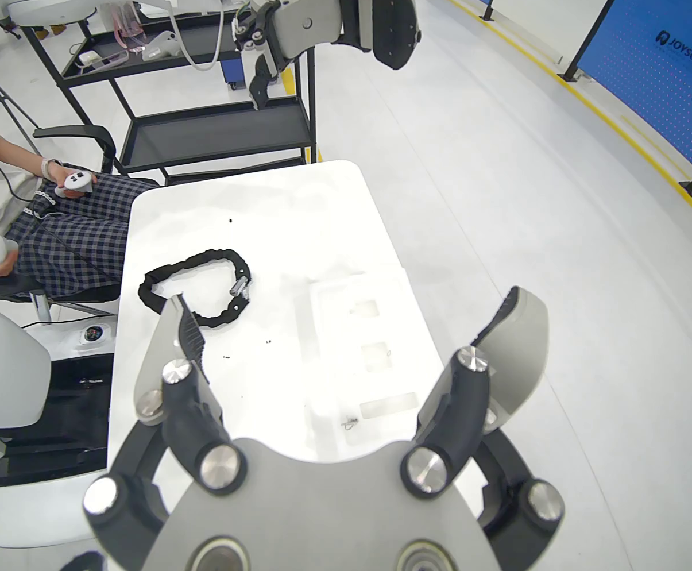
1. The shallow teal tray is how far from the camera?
not in view
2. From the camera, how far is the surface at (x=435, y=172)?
1.70 metres
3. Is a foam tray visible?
yes
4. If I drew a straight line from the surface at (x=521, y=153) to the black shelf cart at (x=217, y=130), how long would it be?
1.94 metres
